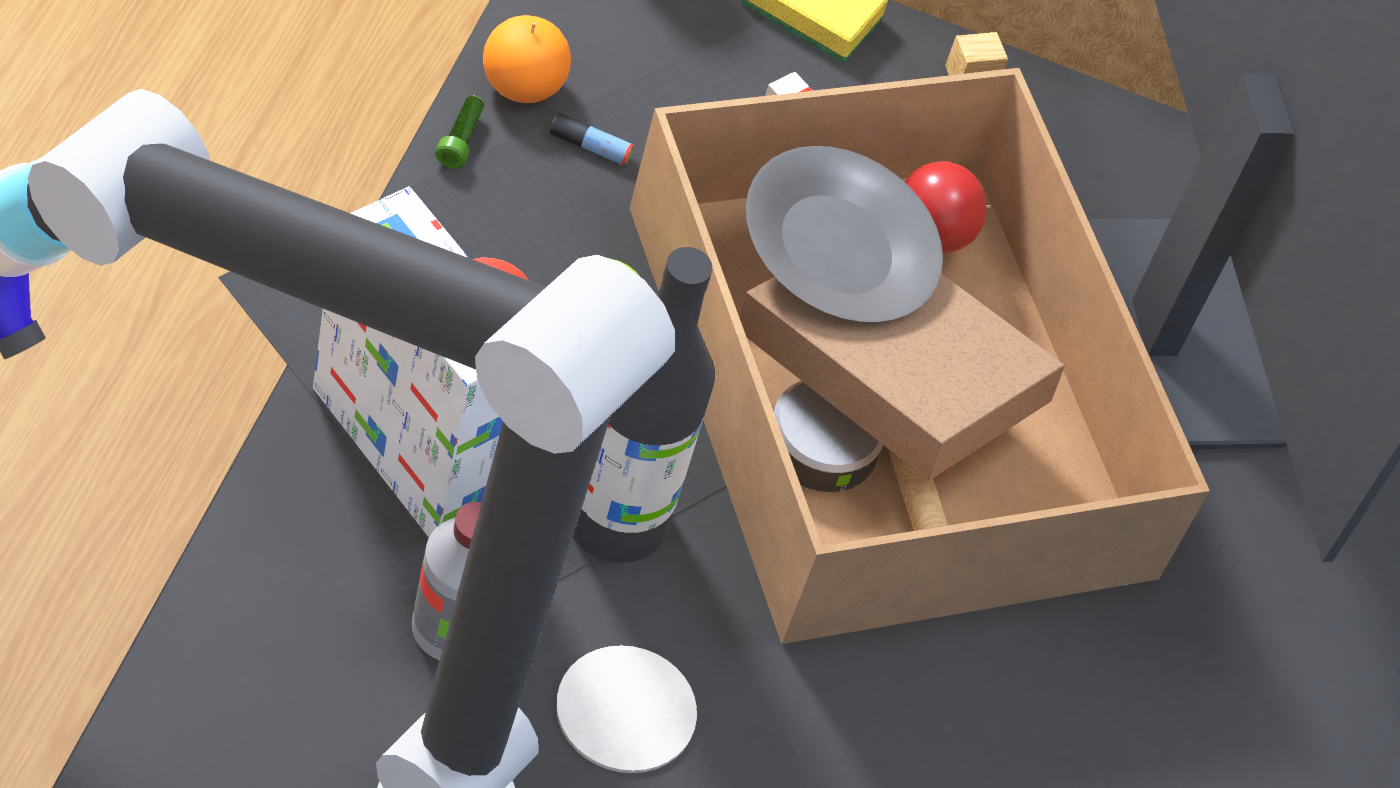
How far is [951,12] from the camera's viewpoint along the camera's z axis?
2.698 m

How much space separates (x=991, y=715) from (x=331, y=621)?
471mm

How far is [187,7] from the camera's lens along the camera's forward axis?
349.4cm

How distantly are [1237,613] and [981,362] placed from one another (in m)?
0.269

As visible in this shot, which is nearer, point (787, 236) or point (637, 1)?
point (787, 236)

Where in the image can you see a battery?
[591,139]

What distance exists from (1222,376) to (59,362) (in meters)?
1.386

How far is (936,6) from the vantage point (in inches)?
106.26

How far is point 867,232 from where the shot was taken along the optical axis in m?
2.234

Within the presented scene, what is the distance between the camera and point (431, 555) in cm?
199.0

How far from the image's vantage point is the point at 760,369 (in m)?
2.251

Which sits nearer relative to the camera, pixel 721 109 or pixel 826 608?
pixel 826 608

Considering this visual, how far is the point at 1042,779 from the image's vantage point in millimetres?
2092

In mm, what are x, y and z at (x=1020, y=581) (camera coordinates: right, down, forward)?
(231, 135, 2145)

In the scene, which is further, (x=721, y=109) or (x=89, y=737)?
(x=721, y=109)

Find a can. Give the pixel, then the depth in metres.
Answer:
[824,441], 2.179 metres

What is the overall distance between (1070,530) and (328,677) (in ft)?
1.736

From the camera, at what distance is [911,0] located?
270.4 centimetres

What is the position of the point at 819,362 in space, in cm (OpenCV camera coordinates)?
(8.7, -2.3, 215.8)
